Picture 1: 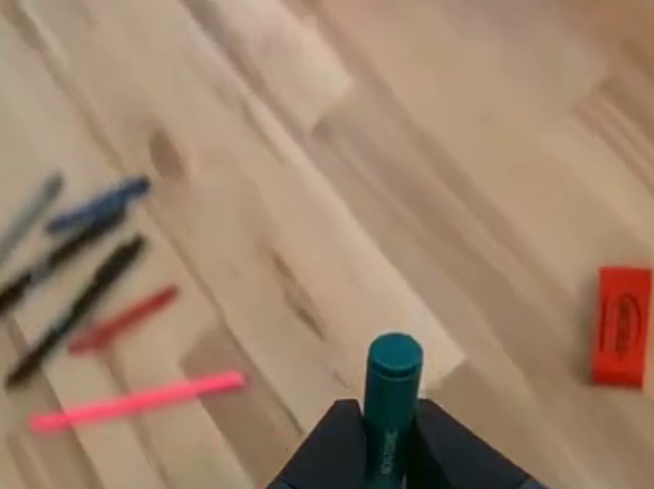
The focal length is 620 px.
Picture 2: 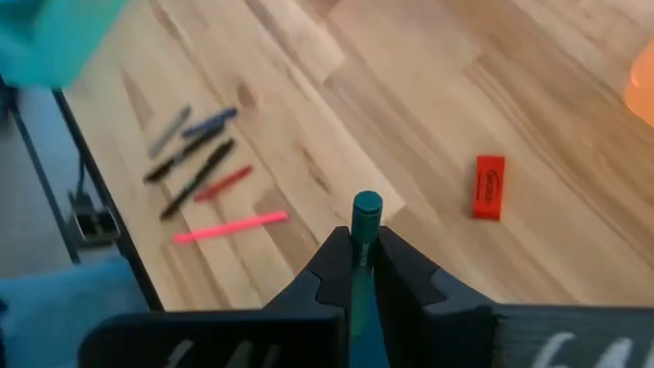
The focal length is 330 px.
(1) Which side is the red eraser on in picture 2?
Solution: right
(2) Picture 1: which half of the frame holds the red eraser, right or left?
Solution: right
